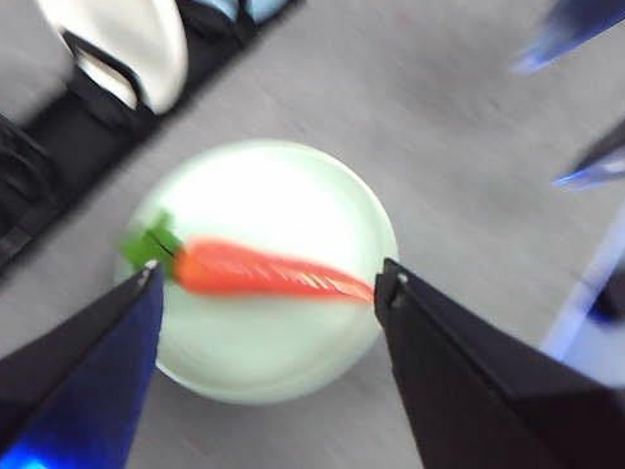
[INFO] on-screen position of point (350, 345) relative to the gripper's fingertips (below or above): below
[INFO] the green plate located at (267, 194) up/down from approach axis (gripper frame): 12 centimetres down
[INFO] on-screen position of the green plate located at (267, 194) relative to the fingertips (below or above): above
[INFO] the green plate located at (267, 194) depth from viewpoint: 48 centimetres
